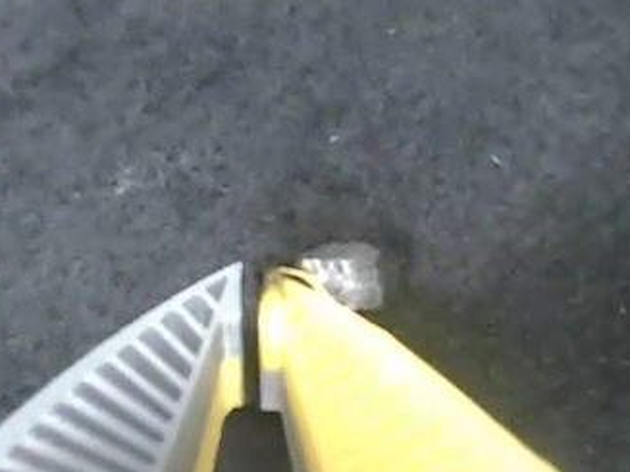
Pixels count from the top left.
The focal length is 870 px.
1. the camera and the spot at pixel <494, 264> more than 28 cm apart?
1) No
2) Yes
1
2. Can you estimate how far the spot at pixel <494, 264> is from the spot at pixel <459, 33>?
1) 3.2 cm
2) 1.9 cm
1
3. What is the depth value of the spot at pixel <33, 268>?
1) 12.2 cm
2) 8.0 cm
1
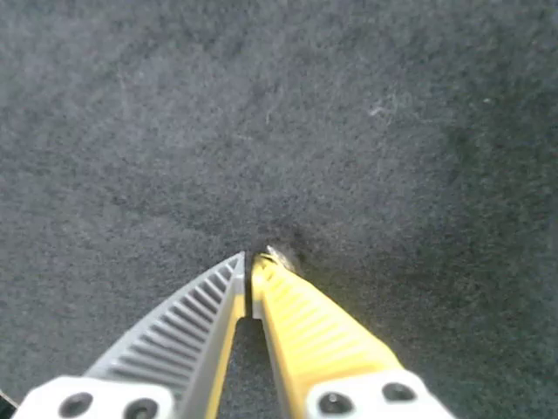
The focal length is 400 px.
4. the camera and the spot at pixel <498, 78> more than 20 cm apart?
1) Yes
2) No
2
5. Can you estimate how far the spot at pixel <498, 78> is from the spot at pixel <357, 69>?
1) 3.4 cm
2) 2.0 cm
1
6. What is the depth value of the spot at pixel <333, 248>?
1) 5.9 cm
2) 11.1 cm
2
